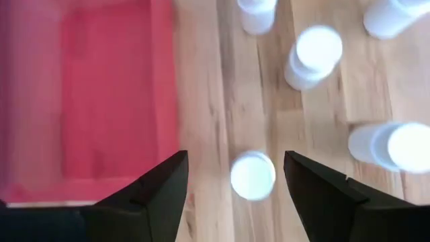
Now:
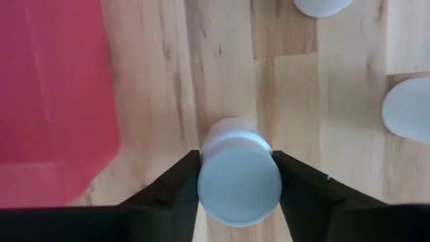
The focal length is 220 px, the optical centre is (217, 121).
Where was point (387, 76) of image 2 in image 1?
[348, 124]
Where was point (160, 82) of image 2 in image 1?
[206, 128]
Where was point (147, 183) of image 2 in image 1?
[195, 194]
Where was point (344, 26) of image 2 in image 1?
[317, 94]
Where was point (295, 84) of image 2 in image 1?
[290, 128]
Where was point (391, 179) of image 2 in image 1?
hidden
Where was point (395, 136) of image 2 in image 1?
[359, 161]
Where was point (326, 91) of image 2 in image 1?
[310, 133]
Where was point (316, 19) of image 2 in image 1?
[301, 91]
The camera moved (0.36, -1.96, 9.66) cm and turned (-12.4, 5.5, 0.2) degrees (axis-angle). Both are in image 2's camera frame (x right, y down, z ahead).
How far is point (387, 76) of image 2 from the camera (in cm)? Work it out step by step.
Match in image 1: (348, 124)
Lens distortion: small
Corrected for the turn = (348, 124) rotated by (12.4, -5.5, -0.2) degrees = (323, 76)
Disparity in x = 323 - 387 = -64 px
Pixels from centre = 323 - 217 = 106 px
Depth = (focal length * move right - pixels from centre * move ahead) / disparity = (220 * 0.36 - 106 * 9.66) / (-64) = (79.2 - 1023.96) / (-64) = -944.76 / (-64) = 14.8 cm
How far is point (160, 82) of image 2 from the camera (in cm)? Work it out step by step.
Match in image 1: (206, 128)
Lens distortion: small
Corrected for the turn = (206, 128) rotated by (12.4, -5.5, -0.2) degrees = (184, 80)
Disparity in x = 184 - 160 = 24 px
Pixels from centre = 184 - 217 = -33 px
Depth = (focal length * move right - pixels from centre * move ahead) / disparity = (220 * 0.36 - (-33) * 9.66) / 24 = (79.2 - (-318.78)) / 24 = 397.98 / 24 = 16.6 cm
